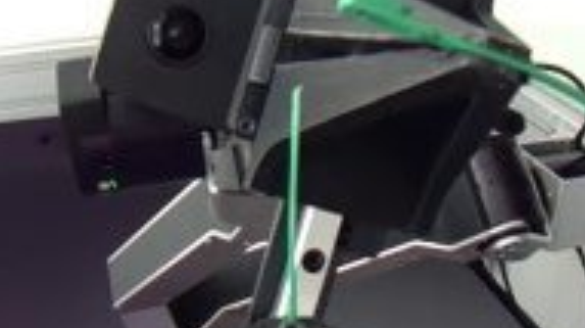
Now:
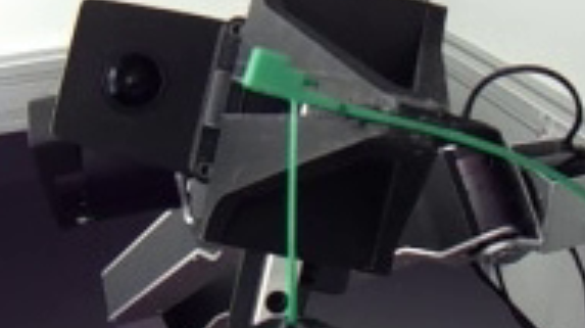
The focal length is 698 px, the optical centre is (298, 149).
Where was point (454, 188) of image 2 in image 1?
[466, 182]
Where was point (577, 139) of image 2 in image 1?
out of view
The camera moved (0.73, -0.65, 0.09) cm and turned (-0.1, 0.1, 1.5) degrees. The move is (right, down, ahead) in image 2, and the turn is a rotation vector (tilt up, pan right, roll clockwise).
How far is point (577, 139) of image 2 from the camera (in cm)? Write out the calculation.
In image 1: out of view, so can't triangulate
Estimated depth ≈ 49.5 cm
